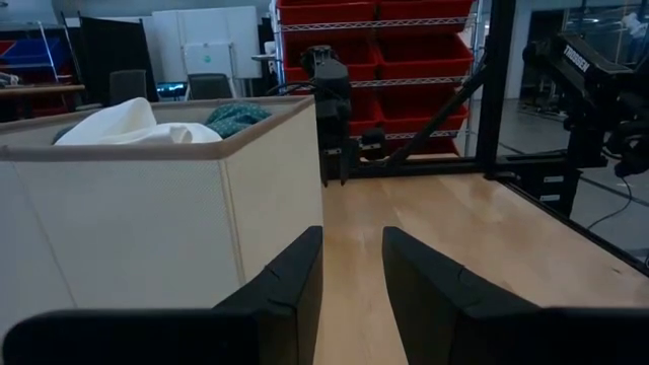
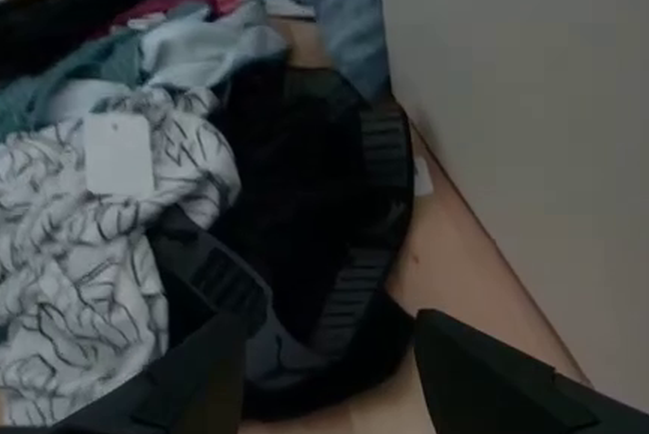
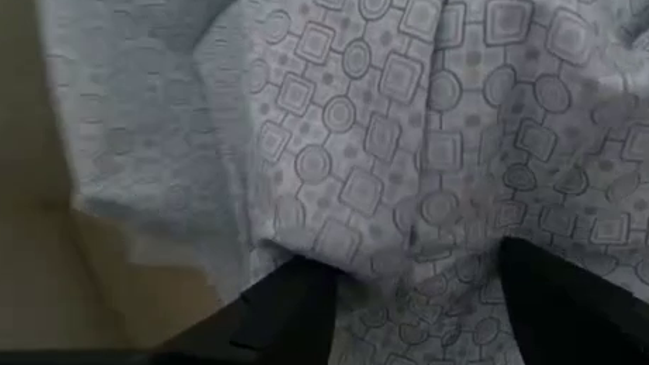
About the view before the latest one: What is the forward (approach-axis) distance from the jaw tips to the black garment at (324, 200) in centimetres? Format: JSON {"result_cm": 15}
